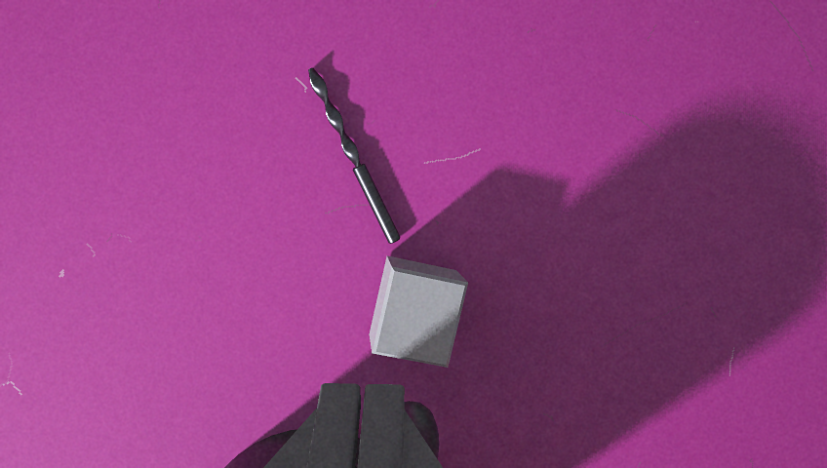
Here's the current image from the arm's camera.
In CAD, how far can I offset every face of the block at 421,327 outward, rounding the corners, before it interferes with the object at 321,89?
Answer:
0.5 cm
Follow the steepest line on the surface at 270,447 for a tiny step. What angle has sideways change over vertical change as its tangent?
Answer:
0°
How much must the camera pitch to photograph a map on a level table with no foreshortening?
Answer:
10°
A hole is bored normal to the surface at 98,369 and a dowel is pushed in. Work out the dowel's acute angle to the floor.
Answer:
90°
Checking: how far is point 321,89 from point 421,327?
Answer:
9.3 cm
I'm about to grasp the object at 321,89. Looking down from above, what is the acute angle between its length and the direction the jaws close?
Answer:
63°
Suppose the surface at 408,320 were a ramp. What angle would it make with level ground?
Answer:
0°
